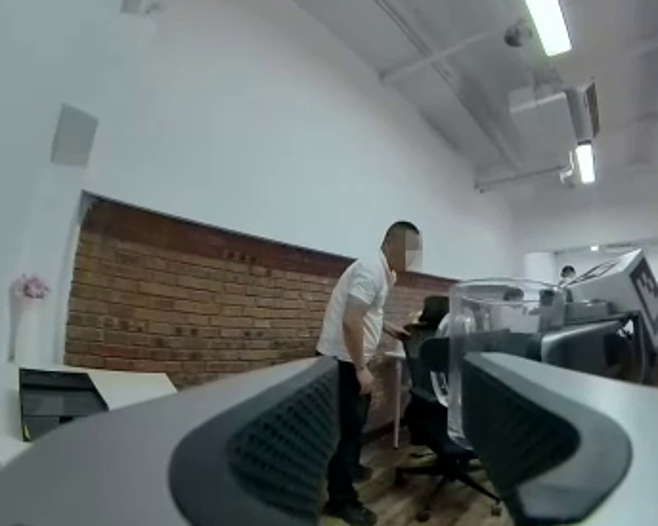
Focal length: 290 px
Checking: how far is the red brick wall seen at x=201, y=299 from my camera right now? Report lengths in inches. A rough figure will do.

Approx. 55 inches.

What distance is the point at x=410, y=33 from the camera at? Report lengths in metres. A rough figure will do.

Approx. 1.57 metres.

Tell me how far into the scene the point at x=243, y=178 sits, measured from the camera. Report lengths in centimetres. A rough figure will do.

Approx. 139 centimetres.

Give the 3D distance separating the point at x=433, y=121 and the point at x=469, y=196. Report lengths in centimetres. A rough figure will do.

Approx. 106 centimetres.

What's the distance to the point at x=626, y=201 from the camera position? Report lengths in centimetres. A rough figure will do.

Approx. 261 centimetres.

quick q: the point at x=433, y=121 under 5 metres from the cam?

Yes.

